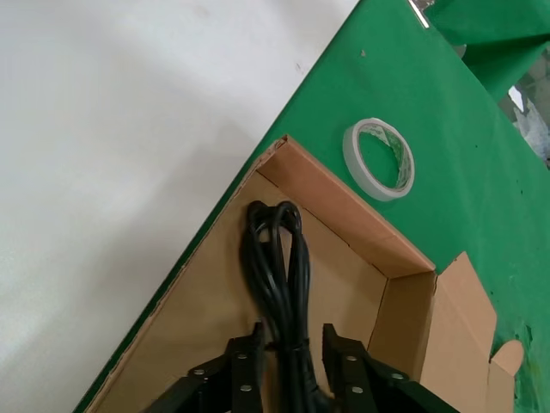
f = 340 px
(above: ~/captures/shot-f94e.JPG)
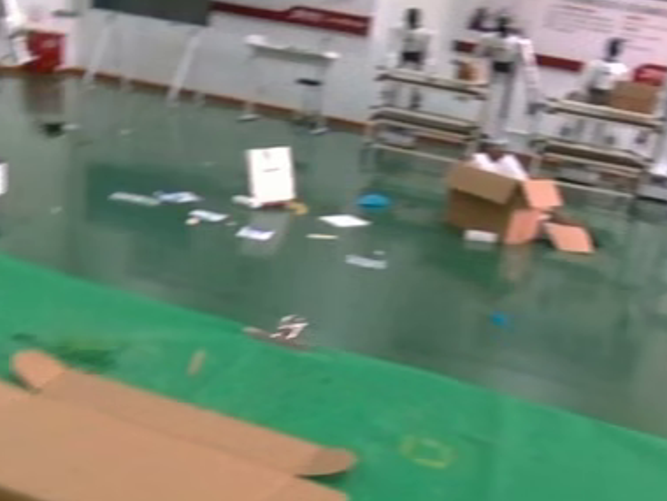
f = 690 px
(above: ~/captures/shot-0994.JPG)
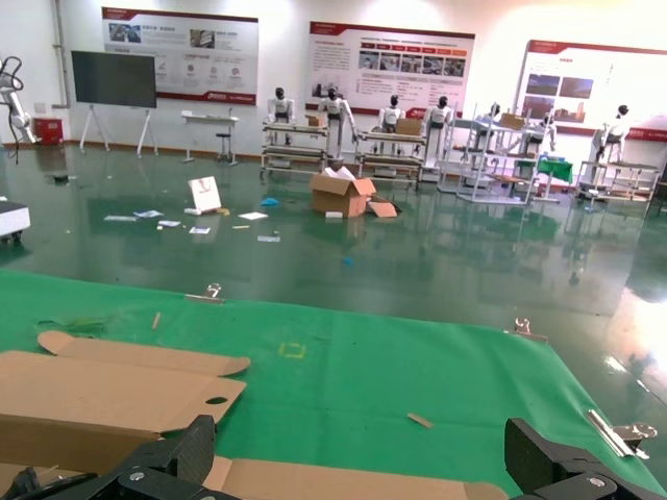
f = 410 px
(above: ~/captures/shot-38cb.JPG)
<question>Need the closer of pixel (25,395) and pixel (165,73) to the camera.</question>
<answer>pixel (25,395)</answer>
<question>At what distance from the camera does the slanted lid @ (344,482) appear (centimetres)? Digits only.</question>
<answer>41</answer>
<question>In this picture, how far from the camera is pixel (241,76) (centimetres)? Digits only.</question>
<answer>567</answer>
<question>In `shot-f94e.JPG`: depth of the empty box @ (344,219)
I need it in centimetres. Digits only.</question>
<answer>29</answer>
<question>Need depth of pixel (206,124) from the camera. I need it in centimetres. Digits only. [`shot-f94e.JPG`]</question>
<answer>27</answer>
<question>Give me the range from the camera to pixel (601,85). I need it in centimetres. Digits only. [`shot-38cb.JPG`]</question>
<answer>512</answer>
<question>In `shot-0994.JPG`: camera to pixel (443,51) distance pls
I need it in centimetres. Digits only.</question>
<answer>579</answer>
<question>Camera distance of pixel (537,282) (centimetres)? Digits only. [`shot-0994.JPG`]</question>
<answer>374</answer>
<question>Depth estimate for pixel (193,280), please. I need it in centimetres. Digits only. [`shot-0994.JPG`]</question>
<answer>302</answer>
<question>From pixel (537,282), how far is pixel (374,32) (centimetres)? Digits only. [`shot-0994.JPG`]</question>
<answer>304</answer>
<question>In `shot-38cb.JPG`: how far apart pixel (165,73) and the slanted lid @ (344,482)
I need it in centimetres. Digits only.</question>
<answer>646</answer>
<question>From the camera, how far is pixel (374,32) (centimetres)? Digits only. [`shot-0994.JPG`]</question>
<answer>591</answer>
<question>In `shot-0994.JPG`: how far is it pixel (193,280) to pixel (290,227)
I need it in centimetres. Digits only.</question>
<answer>106</answer>
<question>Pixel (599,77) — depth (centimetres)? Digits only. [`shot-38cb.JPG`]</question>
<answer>510</answer>
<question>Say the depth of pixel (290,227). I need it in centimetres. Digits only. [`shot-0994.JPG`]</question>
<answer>399</answer>
